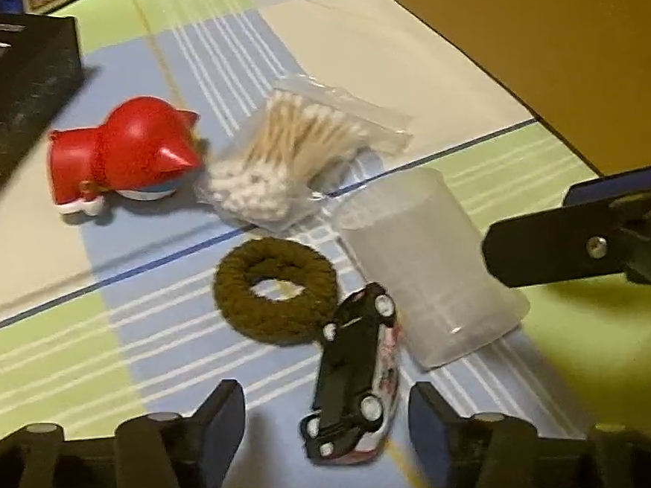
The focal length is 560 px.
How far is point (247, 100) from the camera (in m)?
0.297
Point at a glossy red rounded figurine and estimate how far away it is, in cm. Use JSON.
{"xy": [143, 147], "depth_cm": 21.8}
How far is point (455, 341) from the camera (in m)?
0.208
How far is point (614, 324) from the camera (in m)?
0.228
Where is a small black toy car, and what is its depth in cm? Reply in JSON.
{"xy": [345, 425], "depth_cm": 17.0}
